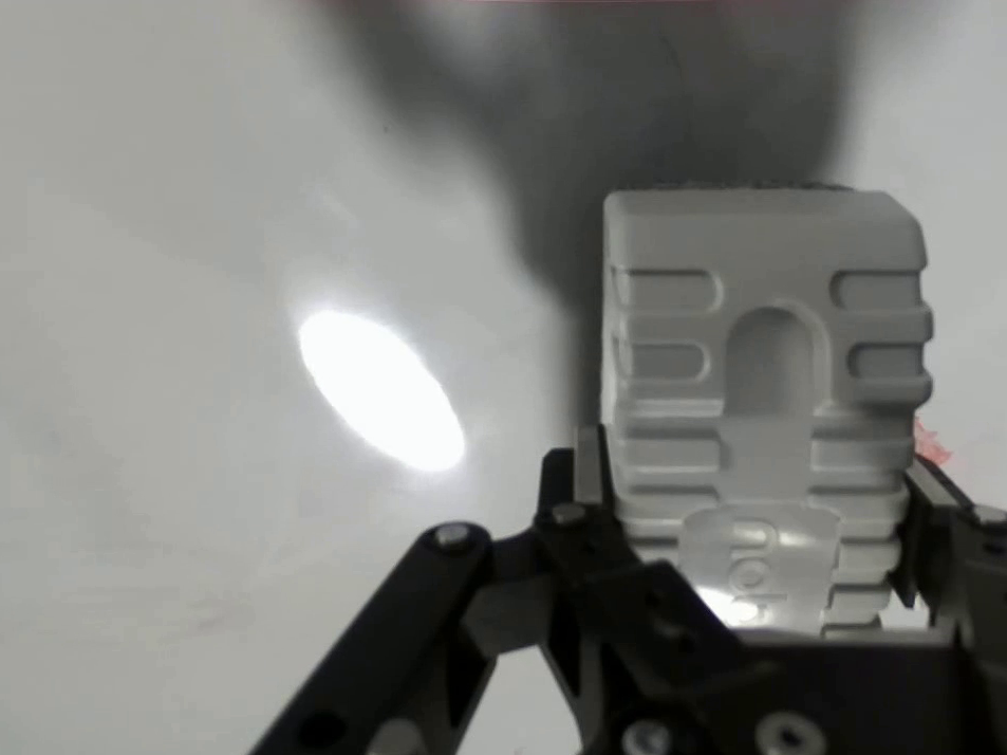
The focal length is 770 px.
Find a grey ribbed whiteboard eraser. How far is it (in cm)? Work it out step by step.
Position in the image: (768, 315)
Opposite edges: (762, 627), (770, 189)
Span in pixels = √((770 − 762)² + (627 − 189)²) = 438 px
Actual span ≈ 8.4 cm
Distance from the camera = focal length × actual span ÷ span in pixels = 770 × 8.4 ÷ 438 = 14.8 cm
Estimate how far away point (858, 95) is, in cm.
19.4
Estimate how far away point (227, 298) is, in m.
0.182
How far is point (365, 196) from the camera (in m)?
0.177
